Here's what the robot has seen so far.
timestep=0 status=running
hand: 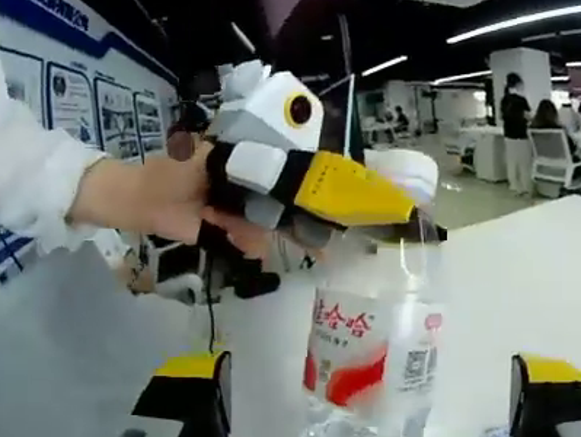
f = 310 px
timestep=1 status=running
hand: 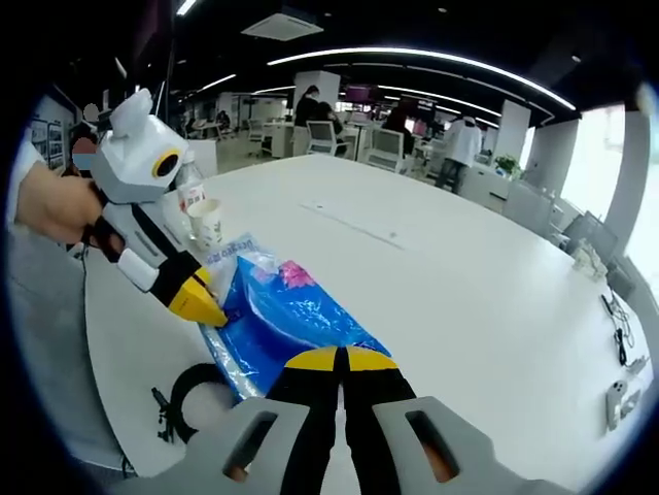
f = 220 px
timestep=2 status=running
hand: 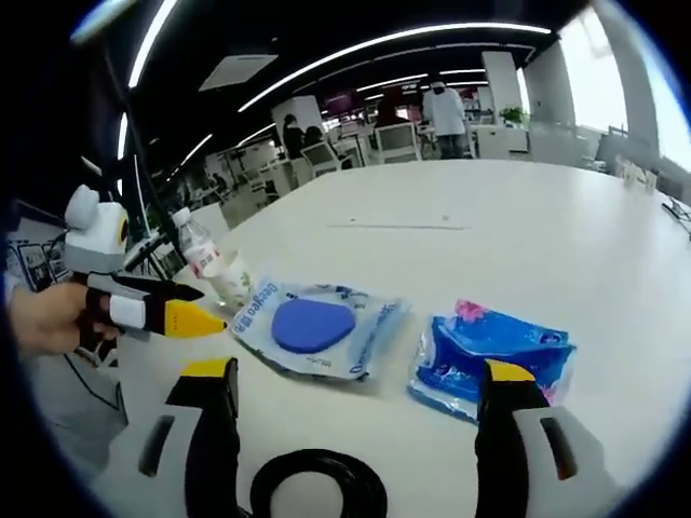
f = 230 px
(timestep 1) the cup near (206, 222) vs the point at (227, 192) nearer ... The cup near (206, 222).
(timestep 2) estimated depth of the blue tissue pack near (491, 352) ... 0.5 ft.
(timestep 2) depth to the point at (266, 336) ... 0.8 ft.
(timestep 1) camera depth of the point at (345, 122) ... 10.7 ft.
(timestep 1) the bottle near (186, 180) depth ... 1.0 ft.
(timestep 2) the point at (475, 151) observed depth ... 7.6 ft.
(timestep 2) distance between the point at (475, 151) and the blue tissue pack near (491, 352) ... 9.8 ft.
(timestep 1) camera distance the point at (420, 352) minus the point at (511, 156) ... -10.8 ft.
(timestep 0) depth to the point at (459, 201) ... 10.2 ft.
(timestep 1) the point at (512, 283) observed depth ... 1.2 ft.
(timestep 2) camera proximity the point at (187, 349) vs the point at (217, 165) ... The point at (187, 349).
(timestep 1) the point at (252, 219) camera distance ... 1.5 ft.
